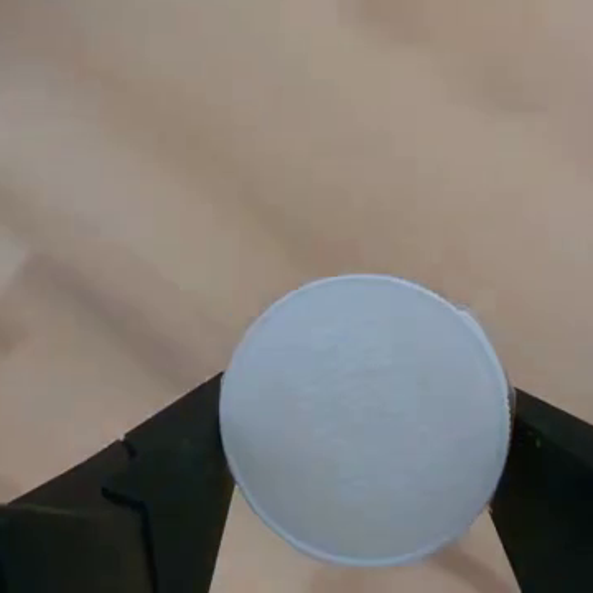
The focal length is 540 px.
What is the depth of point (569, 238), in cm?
19.2
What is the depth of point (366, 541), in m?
0.08
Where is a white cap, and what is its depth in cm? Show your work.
Pixel: (364, 396)
Endpoints: (221, 420), (509, 420)
Span in pixels = 509 − 221 = 288 px
Real span ≈ 4.5 cm
Depth = focal length × real span / span in pixels = 540 × 4.5 / 288 = 8.4 cm
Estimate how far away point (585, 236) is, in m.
0.19
